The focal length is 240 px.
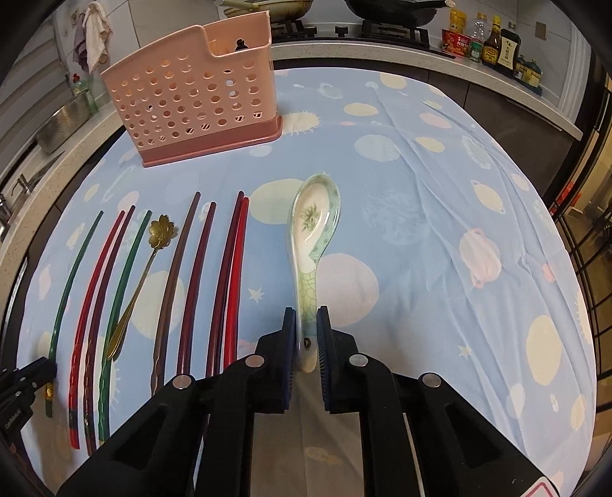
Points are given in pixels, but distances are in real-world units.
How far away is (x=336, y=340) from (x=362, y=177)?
140 millimetres

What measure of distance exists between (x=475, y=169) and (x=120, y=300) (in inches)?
13.75

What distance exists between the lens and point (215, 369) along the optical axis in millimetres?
113

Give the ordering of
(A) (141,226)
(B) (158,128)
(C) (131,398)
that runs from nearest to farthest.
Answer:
(C) (131,398) < (A) (141,226) < (B) (158,128)

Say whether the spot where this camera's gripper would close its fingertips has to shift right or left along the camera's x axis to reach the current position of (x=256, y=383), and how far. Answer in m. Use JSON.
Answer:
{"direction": "left", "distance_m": 0.018}

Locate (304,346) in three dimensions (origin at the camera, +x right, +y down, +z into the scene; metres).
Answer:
(-0.002, 0.046, 0.116)

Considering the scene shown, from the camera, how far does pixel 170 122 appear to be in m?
0.189

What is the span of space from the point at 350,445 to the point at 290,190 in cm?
17.6

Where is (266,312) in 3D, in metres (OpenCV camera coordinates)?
(-0.023, 0.031, 0.130)

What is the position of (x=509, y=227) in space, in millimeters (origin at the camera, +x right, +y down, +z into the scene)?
(178, -26, 151)

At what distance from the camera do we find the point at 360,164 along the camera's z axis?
0.639 feet

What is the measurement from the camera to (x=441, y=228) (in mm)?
152

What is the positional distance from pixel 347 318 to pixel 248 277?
0.065 m

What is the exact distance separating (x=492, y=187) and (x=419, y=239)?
0.424 feet

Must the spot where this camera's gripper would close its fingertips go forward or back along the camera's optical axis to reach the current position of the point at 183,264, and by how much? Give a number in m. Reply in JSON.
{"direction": "forward", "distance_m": 0.021}

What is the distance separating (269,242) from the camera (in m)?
0.155

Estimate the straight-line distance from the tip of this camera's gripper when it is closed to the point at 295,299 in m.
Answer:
0.015

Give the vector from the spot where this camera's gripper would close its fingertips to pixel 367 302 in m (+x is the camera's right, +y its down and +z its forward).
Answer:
(0.033, -0.011, 0.000)

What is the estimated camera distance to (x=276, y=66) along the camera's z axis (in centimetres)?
45.6

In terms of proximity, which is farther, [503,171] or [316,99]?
[316,99]

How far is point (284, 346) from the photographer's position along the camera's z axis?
0.293 ft

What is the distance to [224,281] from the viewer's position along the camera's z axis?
14.2 centimetres

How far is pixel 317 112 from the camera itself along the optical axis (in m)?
0.260

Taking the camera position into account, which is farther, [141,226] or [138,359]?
[141,226]

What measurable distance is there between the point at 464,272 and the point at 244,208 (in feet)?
0.539

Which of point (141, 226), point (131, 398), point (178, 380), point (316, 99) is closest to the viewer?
point (178, 380)

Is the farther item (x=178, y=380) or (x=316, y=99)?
(x=316, y=99)
